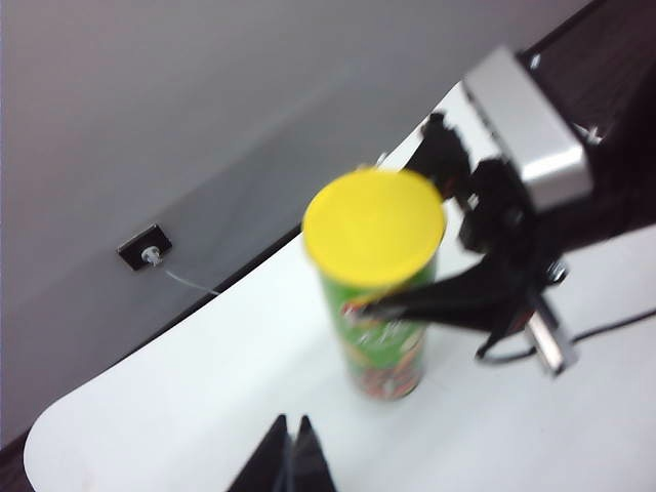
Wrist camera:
Q1. Point to a yellow lid, then give the depth in cm.
A1. <373, 224>, 23.6 centimeters

